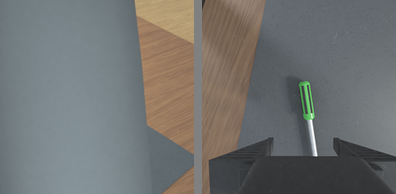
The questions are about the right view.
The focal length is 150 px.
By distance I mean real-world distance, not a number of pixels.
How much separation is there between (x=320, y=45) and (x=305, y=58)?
2.8 cm

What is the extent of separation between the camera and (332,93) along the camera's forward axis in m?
0.224

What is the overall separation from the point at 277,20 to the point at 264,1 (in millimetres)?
32

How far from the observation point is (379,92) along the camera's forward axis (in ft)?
0.737

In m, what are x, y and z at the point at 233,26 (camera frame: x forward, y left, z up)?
(0.212, 0.097, 0.104)

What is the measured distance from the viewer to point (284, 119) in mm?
227

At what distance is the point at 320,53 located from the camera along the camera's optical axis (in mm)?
217

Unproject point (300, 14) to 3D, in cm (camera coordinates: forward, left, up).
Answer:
(21.1, -0.2, 11.9)

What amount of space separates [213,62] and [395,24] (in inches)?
10.70

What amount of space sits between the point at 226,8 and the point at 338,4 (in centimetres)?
16.0

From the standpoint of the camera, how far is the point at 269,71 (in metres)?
0.219

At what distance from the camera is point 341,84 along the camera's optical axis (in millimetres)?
223

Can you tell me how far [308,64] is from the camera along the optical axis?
21.9 cm

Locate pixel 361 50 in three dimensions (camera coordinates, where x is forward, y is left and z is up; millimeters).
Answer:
(218, -90, 67)

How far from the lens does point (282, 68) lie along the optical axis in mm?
219

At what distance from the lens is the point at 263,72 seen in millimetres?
219
